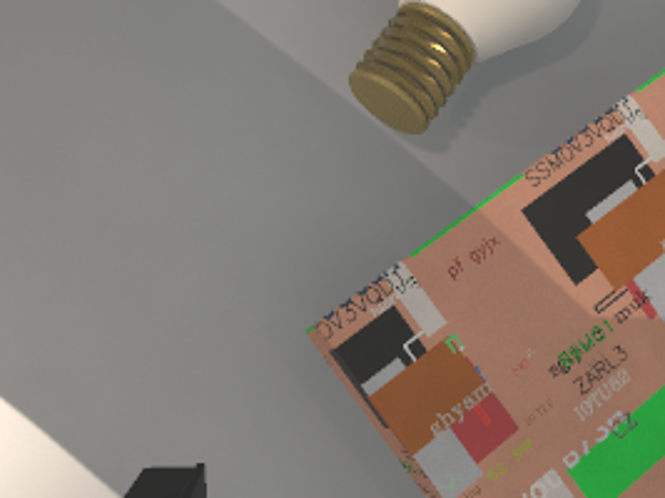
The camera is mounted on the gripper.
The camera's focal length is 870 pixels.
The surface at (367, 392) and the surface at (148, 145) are 3.8 inches apart.
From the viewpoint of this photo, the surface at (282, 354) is 9.7 inches away.
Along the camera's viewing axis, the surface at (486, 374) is 8.7 inches out.
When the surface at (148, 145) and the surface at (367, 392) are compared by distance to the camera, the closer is the surface at (367, 392).
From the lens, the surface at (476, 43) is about 9.1 inches away.
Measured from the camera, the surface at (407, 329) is 8.6 inches away.
